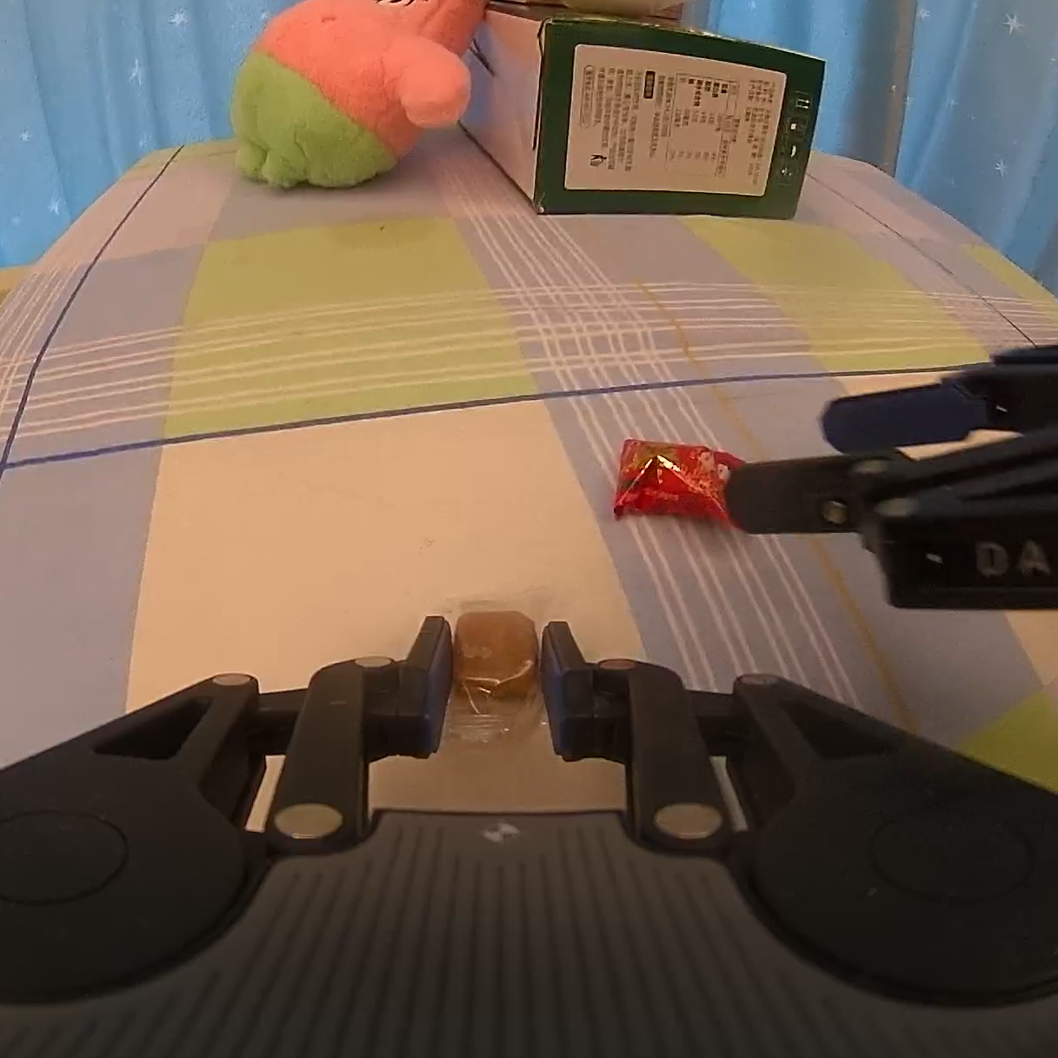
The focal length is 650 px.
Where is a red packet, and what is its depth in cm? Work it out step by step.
Location: (668, 479)
Edge pixels: (675, 515), (682, 444)
Size in pixels = sqrt((682 - 675)^2 + (515 - 444)^2) = 71 px
True size ≈ 2.4 cm
Depth = focal length * true size / size in pixels = 650 * 2.4 / 71 = 22.0 cm
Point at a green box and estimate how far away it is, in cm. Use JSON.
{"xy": [601, 114], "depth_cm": 34.0}
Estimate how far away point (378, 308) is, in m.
0.290
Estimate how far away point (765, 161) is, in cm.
38.0
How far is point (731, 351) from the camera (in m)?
0.284
